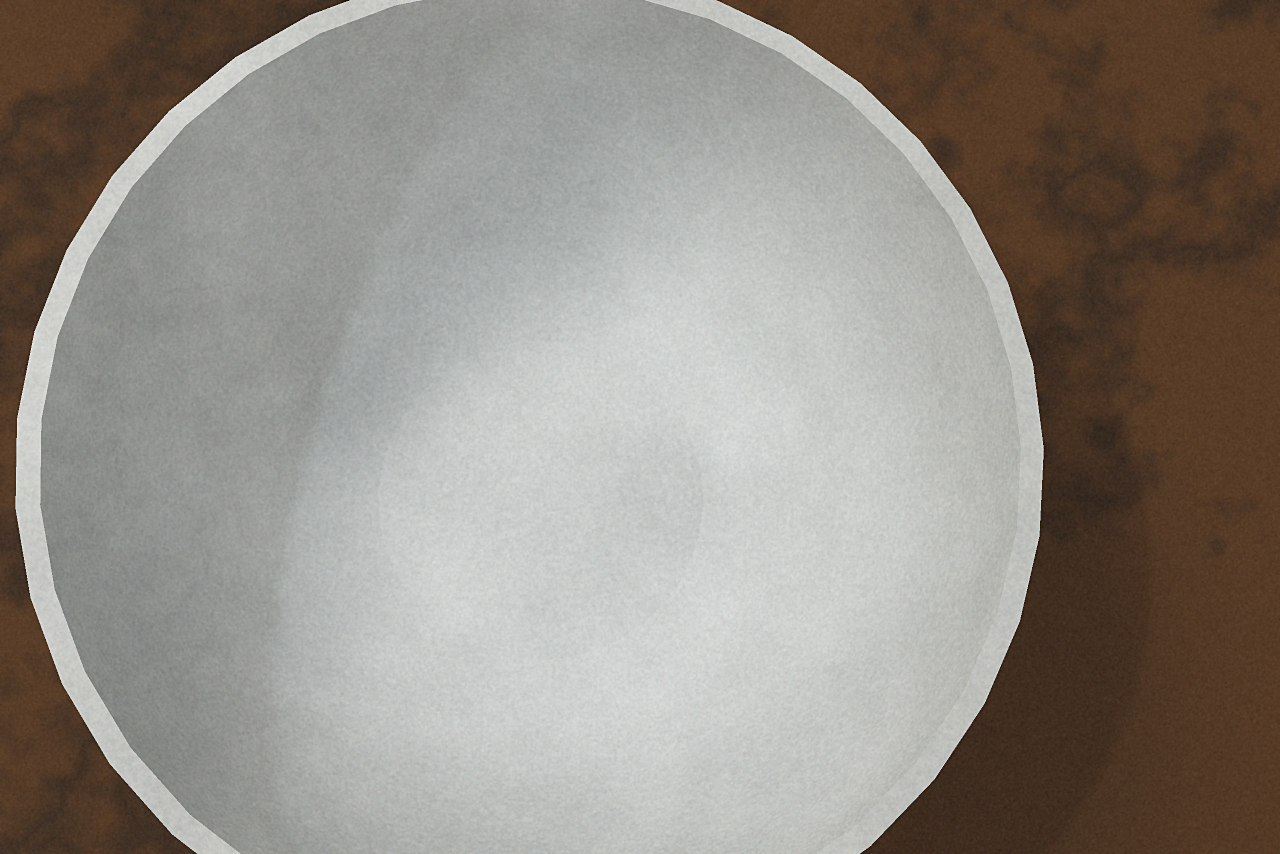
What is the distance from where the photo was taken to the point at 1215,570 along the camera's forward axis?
24.9 centimetres

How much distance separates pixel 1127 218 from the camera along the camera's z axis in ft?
0.858

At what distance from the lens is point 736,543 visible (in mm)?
241

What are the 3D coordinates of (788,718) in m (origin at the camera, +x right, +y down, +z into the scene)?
(0.021, 0.042, 0.221)

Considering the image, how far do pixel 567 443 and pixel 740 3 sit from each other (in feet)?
0.277

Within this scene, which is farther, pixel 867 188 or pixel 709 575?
pixel 709 575

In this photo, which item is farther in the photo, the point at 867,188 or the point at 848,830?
the point at 867,188

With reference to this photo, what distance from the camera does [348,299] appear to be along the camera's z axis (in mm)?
239

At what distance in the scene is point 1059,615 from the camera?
0.808 ft

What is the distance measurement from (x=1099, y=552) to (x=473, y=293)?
4.31 inches

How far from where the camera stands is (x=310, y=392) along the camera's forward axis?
0.239 m

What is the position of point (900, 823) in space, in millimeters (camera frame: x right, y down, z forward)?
(40, 61, 238)

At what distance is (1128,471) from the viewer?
252 millimetres

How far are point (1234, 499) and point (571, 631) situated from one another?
11.1 centimetres

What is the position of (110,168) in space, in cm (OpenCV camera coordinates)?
(-8.7, -4.3, 25.3)

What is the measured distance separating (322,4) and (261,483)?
0.281ft

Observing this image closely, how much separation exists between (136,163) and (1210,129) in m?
0.178

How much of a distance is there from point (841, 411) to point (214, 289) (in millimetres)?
95

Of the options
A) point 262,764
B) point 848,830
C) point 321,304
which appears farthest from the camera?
point 321,304

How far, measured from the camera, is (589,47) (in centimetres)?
22.1

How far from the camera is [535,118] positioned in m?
0.232

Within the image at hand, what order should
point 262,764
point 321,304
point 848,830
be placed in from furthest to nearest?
point 321,304, point 262,764, point 848,830

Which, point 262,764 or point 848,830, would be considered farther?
point 262,764
